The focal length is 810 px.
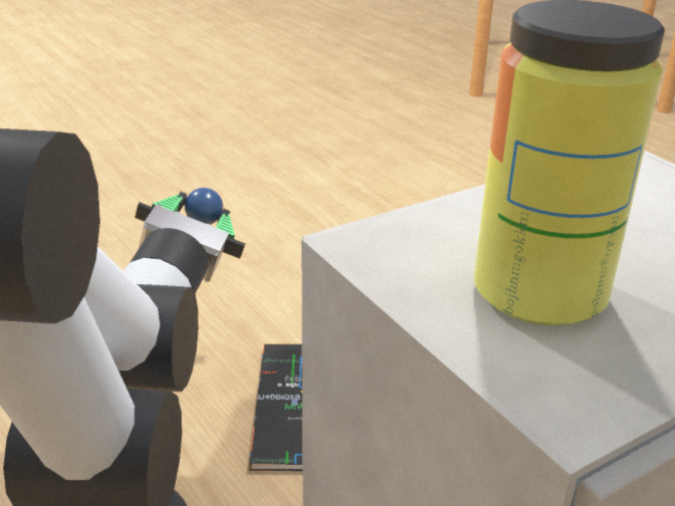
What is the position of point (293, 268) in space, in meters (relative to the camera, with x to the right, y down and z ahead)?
(-0.058, 0.021, 1.088)

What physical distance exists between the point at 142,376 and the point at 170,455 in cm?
9.8

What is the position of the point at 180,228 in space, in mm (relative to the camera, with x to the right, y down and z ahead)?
(-163, -26, 845)

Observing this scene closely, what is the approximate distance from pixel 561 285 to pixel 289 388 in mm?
507

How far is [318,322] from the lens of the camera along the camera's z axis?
0.505 metres

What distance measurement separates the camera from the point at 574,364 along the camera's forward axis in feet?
1.297

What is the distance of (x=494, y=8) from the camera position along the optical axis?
7.554 feet

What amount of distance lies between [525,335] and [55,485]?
1.191ft

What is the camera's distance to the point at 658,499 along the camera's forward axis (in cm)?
36.6

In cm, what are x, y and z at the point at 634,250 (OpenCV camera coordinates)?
(18.2, -0.2, 49.2)

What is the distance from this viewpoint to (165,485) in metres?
0.626

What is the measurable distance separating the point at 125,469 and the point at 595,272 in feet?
1.176

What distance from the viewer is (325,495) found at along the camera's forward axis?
1.869ft

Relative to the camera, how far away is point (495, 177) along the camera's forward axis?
1.316 feet

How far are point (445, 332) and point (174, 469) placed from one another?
1.073ft

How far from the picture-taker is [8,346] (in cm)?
43.8

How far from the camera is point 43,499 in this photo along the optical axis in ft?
1.937
